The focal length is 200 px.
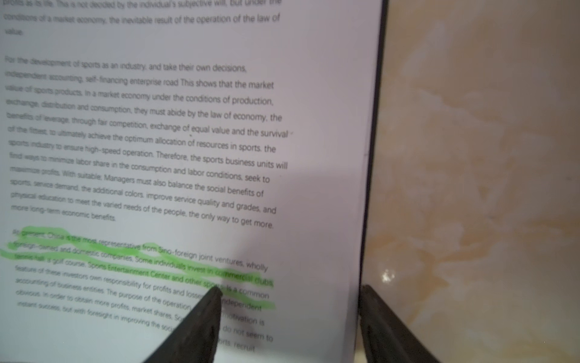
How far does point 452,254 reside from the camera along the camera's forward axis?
0.09m

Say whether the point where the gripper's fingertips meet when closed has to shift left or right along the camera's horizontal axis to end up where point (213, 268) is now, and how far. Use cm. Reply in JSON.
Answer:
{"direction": "left", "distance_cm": 3.6}

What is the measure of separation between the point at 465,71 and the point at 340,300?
0.11 m

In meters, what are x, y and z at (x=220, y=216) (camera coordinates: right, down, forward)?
(-0.032, 0.015, 0.097)

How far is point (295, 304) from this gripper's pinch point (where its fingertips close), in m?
0.007

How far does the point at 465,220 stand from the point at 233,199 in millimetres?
103

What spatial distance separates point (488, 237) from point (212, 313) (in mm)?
121

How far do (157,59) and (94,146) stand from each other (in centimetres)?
5.3

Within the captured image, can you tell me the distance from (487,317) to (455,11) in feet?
0.40

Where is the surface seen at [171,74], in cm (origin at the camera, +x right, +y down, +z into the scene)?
(-5.4, -4.6, 9.3)

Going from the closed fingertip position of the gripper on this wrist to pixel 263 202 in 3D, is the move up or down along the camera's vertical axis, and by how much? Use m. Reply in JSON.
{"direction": "up", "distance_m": 0.042}

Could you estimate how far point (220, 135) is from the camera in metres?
0.09

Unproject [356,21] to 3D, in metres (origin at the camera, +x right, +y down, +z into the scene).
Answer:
(0.027, -0.060, 0.082)

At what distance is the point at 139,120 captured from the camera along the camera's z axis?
0.10m

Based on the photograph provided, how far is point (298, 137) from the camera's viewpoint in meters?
0.09

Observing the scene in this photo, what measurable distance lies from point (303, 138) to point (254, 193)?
0.106 feet

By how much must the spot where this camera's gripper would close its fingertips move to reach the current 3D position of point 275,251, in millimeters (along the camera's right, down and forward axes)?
(-5, -20, 1)

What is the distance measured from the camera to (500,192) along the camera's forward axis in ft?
0.28

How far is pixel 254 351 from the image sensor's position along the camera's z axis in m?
0.10

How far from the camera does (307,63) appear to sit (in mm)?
85

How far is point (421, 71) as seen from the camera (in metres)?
0.09

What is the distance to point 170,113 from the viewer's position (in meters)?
0.10
